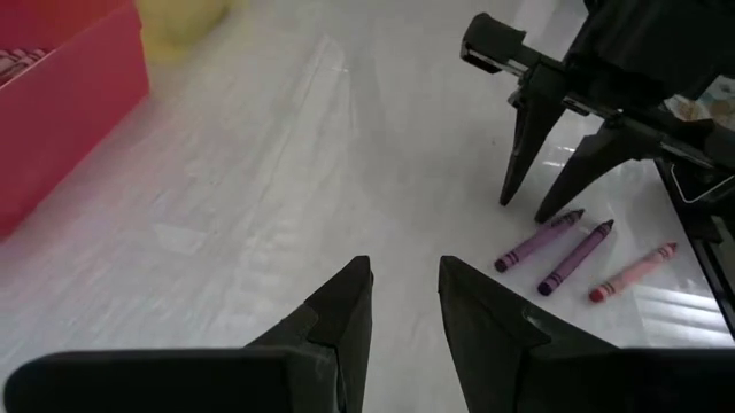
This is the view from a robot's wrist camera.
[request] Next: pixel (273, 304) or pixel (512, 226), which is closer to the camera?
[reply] pixel (273, 304)
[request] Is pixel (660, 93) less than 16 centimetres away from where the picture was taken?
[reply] no
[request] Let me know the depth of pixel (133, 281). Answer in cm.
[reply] 20 centimetres
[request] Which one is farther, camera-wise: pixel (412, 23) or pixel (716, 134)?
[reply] pixel (412, 23)
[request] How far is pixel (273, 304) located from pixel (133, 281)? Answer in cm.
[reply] 7 centimetres
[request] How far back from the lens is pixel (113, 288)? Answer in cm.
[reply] 19 centimetres
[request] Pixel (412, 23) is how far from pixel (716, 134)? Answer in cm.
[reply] 32 centimetres
